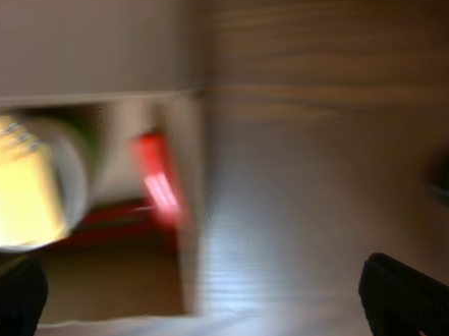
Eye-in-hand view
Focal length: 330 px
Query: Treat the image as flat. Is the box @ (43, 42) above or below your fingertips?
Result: above
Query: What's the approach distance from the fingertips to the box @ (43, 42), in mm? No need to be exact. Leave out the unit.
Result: 145
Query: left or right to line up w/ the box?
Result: left
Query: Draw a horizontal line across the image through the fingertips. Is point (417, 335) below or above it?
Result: below
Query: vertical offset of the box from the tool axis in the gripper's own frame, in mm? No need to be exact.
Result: up by 52
